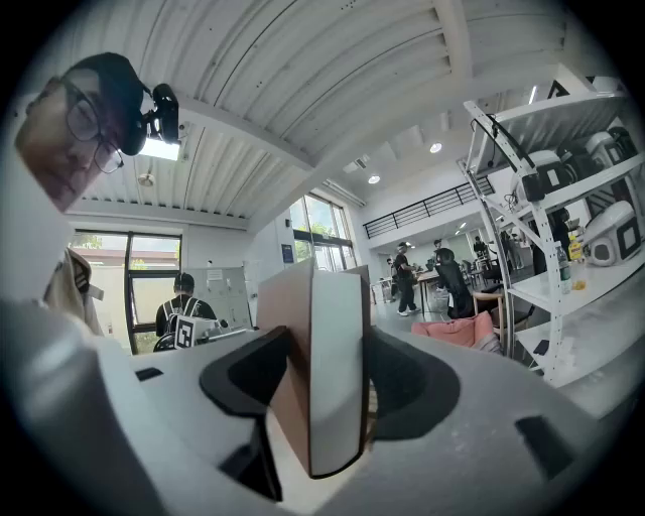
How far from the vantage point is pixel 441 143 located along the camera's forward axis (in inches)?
169.53

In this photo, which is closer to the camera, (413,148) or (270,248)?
(270,248)

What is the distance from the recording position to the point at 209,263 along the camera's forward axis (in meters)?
1.92

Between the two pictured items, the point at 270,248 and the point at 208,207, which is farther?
the point at 270,248

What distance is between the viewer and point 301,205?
5.05 meters

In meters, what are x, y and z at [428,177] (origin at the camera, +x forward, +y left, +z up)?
(5.482, -4.586, 3.315)

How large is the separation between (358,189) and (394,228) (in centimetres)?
257.9

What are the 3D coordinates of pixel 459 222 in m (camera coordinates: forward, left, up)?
(5.034, -5.618, 1.301)

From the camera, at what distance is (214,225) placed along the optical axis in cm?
236.8

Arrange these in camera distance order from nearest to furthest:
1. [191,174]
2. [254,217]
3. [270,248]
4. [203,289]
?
[191,174], [203,289], [254,217], [270,248]

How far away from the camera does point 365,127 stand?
1.25 metres

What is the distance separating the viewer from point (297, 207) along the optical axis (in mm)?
4842

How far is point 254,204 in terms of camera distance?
2.49 meters

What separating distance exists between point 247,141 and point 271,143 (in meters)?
0.23

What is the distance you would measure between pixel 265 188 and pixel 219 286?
1623mm

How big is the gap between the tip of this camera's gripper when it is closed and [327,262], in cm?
513.8

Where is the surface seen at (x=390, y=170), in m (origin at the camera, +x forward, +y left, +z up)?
(6.325, -3.132, 3.903)

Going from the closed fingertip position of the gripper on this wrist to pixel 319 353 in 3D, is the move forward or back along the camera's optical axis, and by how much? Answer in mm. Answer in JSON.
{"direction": "back", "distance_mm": 25}

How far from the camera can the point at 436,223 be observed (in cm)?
541.9

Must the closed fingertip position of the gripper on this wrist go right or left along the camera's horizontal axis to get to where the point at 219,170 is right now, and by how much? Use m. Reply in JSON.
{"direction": "left", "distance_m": 1.324}

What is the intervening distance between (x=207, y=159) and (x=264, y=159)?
694 mm

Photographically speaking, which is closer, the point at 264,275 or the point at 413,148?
the point at 264,275

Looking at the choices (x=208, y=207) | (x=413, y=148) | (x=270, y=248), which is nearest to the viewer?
(x=208, y=207)

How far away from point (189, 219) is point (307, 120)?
93.35 inches

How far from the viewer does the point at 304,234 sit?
4701 millimetres

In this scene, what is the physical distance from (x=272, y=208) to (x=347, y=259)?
14.597 ft

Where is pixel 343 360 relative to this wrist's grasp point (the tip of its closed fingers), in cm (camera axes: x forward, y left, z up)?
(-2.1, -1.9, -1.5)
